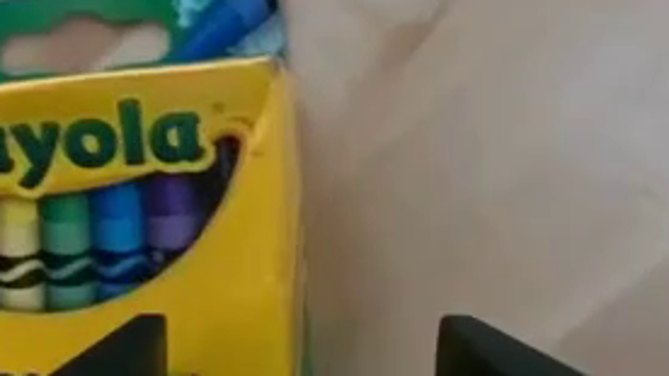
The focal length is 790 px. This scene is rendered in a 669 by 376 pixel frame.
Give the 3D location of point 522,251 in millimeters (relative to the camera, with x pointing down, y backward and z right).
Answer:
(11, -137, 31)

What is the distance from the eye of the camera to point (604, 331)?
0.450 feet

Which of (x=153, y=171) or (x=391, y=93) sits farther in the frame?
(x=391, y=93)

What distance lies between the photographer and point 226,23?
5.32 inches

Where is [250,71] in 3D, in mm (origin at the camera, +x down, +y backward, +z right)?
(-16, -110, -12)

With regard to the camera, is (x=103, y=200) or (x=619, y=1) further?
(x=619, y=1)

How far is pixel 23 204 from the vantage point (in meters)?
0.110

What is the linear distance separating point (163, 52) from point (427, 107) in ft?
0.153

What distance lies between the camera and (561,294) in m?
0.137

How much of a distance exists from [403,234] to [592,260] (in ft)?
0.104

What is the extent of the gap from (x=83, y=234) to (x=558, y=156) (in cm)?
7.9

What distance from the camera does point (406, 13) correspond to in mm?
136

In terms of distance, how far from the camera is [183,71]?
4.32 inches

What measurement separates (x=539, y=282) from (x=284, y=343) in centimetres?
5.0

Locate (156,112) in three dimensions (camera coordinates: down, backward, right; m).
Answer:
(-0.011, -0.110, -0.026)

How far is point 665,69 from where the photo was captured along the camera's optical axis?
0.137 metres

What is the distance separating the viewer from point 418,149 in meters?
0.137

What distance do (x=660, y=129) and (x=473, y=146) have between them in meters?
0.031

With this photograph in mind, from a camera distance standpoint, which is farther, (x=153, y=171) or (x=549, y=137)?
(x=549, y=137)

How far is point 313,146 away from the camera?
136mm

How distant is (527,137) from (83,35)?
0.257ft
